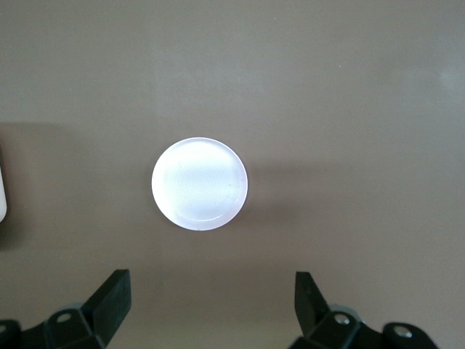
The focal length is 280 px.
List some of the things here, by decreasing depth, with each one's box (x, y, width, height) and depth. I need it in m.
1. white plastic object: [152, 137, 96, 93], 0.558 m
2. white plastic object: [0, 169, 7, 53], 0.535 m

